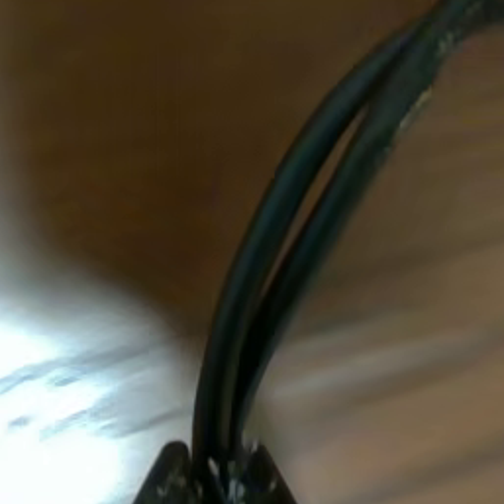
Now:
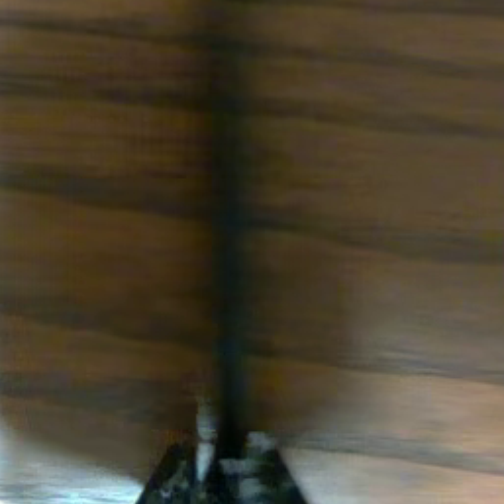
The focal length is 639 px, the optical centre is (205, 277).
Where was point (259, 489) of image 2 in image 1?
on the gripper
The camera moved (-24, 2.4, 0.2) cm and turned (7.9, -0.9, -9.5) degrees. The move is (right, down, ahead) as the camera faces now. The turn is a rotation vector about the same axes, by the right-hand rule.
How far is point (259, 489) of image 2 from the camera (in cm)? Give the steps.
In image 1: it moves with the camera, so can't triangulate
Depth ~ 8.1 cm
